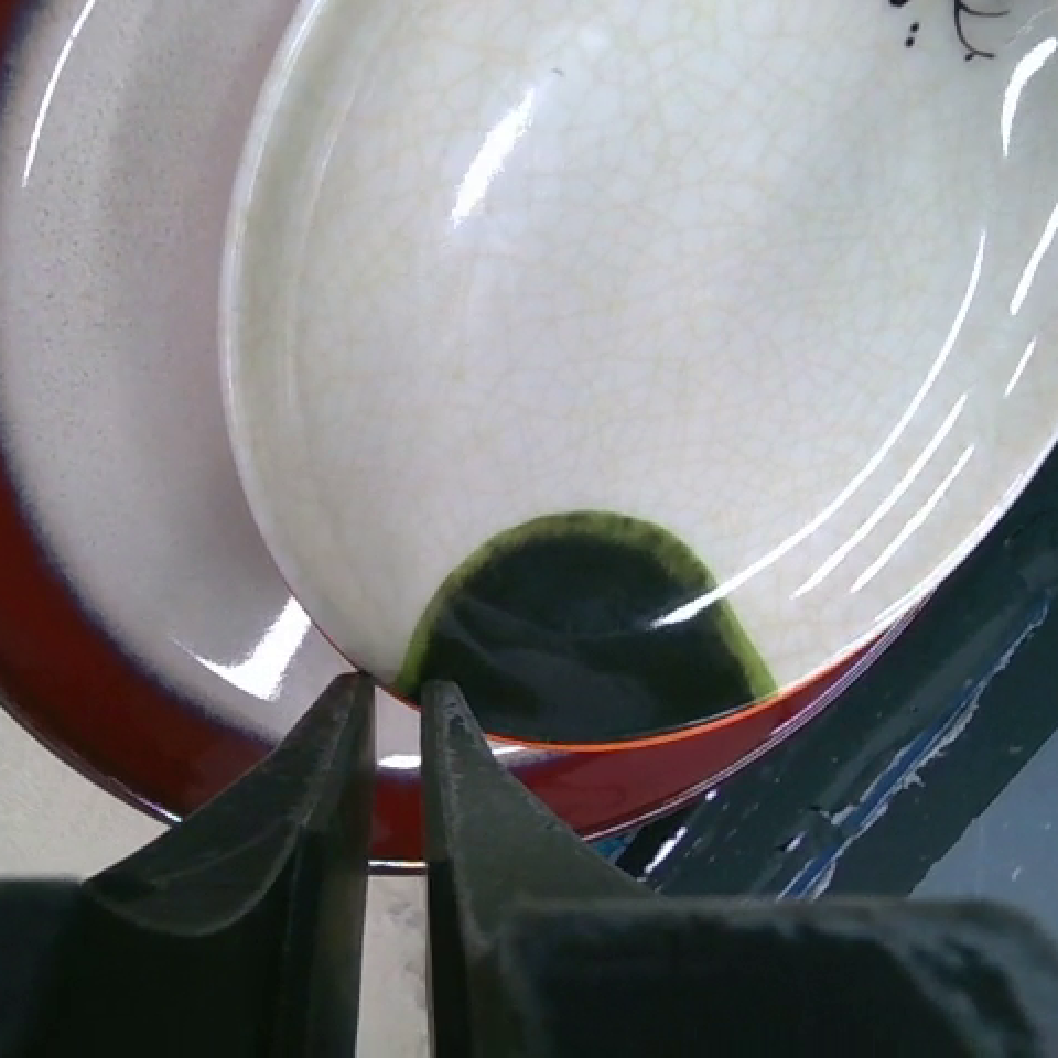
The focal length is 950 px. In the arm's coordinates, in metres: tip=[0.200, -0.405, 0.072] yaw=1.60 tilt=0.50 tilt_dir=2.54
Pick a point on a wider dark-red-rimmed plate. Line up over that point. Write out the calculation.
Wider dark-red-rimmed plate: at (34, 120)
Spot straight below the gripper: (386, 663)
Error right in the picture ≈ -0.042 m
Error up in the picture ≈ 0.080 m
Picture right, in the arm's axes = (cos(yaw), sin(yaw)) = (cos(1.60), sin(1.60)) = (-0.029, 1.000)
Picture up, in the arm's axes = (-sin(yaw), cos(yaw)) = (-1.000, -0.029)
Move = error right · picture right + error up · picture up = -0.042 · (-0.029, 1.000) + 0.080 · (-1.000, -0.029) = (-0.079, -0.044) m
Goal = tip + move = (0.200, -0.405) + (-0.079, -0.044) = (0.121, -0.449) m
Distance to move = √((-0.079)² + (-0.044)²) = 0.090 m
Lined up to begin with (within 0.02 m)? 0.090 ≥ 0.02, so no
